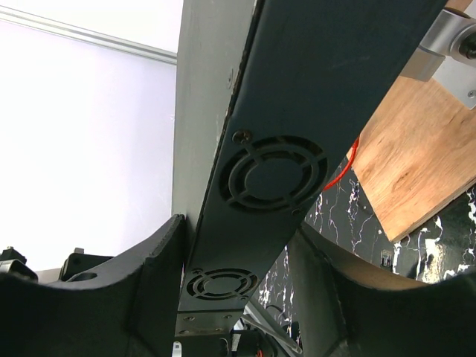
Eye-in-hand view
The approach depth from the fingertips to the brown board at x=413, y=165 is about 17.0 cm.
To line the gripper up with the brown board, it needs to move 22.2 cm to the right.
